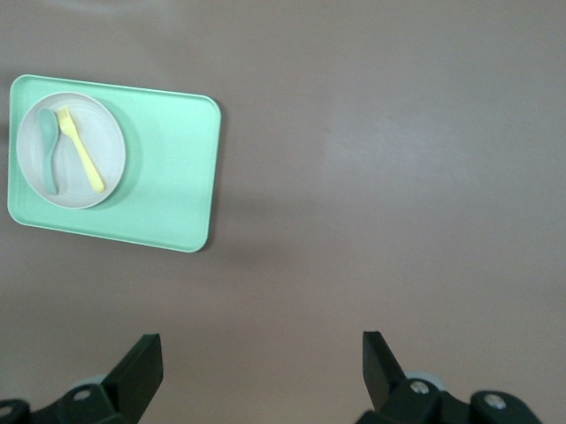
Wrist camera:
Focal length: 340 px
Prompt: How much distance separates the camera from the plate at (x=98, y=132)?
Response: 582 mm, roughly.

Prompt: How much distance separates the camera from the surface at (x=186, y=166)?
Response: 581 mm, roughly.

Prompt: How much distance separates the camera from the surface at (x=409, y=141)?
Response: 537 mm, roughly.

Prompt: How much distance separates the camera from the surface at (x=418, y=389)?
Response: 102 mm, roughly.

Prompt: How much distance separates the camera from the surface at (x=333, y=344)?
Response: 591 mm, roughly.

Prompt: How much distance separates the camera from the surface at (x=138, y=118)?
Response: 580 mm, roughly.

